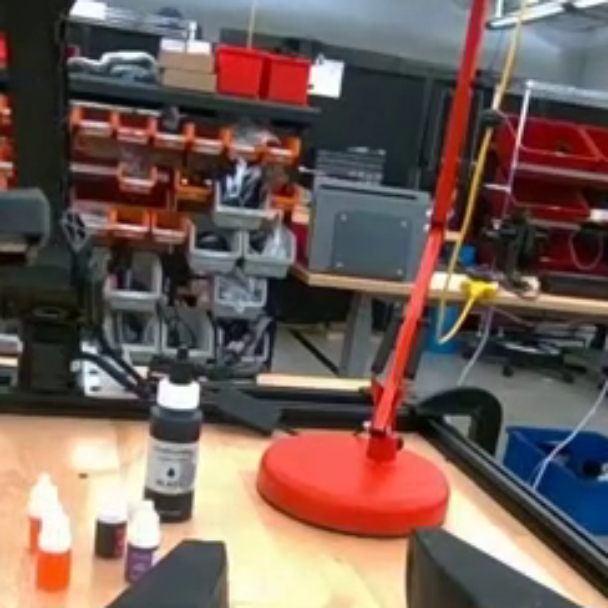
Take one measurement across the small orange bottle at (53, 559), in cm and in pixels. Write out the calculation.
Real span ~ 4.7 cm
Edge pixels: (53, 507), (53, 591)
Span in the image = 591 - 507 = 84 px
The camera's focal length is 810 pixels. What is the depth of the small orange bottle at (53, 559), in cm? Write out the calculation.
Distance from the camera = focal length * real span / span in the image = 810 * 4.7 / 84 = 45.3 cm
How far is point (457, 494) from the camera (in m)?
0.656
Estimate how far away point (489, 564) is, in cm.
9.1
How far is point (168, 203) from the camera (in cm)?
244.3
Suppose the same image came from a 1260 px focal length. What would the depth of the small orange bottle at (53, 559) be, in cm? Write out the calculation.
Distance from the camera = focal length * real span / span in the image = 1260 * 4.7 / 84 = 70.5 cm
